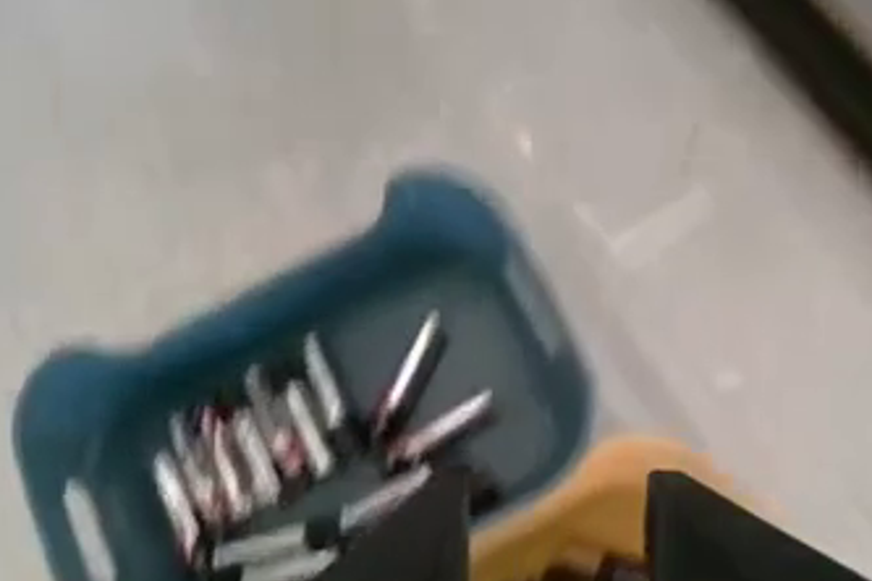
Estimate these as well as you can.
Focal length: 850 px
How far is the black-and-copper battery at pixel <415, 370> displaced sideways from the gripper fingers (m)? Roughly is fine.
Maybe 0.03 meters to the left.
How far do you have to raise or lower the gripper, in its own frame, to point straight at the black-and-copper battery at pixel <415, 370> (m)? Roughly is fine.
It's 0.04 meters down in the gripper's frame.
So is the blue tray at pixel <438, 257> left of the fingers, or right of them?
I'd say left.
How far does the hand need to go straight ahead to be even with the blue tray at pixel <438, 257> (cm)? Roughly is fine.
Close to 19 centimeters.
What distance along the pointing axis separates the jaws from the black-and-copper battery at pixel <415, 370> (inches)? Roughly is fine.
Still 7 inches.
